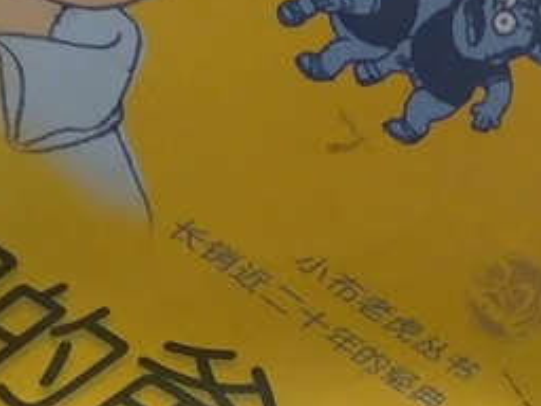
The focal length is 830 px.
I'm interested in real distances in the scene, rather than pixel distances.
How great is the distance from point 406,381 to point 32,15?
0.187ft

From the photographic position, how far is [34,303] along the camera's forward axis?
0.311 feet

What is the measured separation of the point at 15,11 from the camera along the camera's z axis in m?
0.09

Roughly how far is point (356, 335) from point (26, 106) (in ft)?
0.14

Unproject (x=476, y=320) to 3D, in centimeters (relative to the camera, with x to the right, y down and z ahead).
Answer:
(2.4, 1.4, 9.4)

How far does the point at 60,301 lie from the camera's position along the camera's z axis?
95 mm

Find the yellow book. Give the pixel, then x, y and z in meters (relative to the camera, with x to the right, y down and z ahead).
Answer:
(339, 201), at (0.008, 0.000, 0.091)

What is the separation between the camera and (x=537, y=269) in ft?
0.30

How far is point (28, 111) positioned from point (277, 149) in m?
0.03

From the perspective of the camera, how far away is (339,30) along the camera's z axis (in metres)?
0.09

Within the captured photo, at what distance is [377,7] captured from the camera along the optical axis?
8.6 cm

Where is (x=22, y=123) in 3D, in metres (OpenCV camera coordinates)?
(-0.025, -0.008, 0.090)

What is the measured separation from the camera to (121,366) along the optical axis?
3.80 inches

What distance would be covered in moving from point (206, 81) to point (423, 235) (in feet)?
0.10

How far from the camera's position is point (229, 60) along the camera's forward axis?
8.8 centimetres
